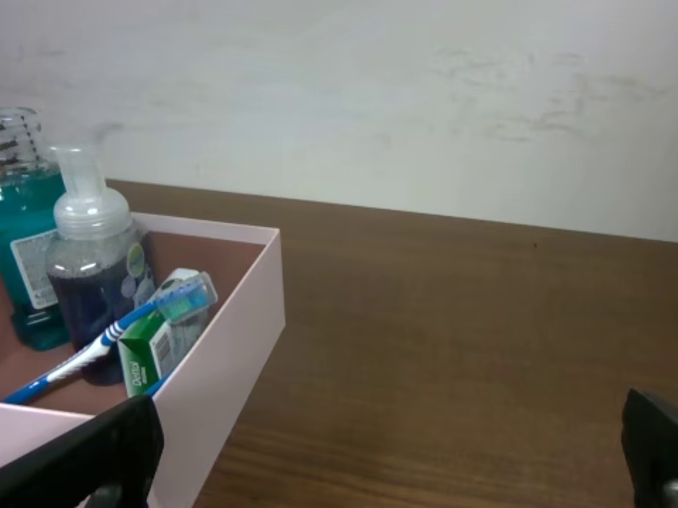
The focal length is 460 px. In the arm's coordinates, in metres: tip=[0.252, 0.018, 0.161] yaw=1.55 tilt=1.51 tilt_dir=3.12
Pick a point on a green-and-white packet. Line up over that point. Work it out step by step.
Green-and-white packet: pixel (144, 359)
Where the gripper would land: below the image
Gap right in the image ≈ -0.146 m
Gap up in the image ≈ 0.160 m
Image right, in the arm's axes = (cos(yaw), sin(yaw)) = (cos(1.55), sin(1.55)) = (0.021, 1.000)
Image up, in the arm's axes = (-sin(yaw), cos(yaw)) = (-1.000, 0.021)
Move = gap right × image right + gap up × image up = -0.146 × (0.021, 1.000) + 0.160 × (-1.000, 0.021) = (-0.163, -0.143) m
Target = tip + move = (0.252, 0.018) + (-0.163, -0.143) = (0.089, -0.125) m
Length of the move = √((-0.163)² + (-0.143)²) = 0.217 m
Already lined up (within 0.02 m)? 0.217 ≥ 0.02, so no
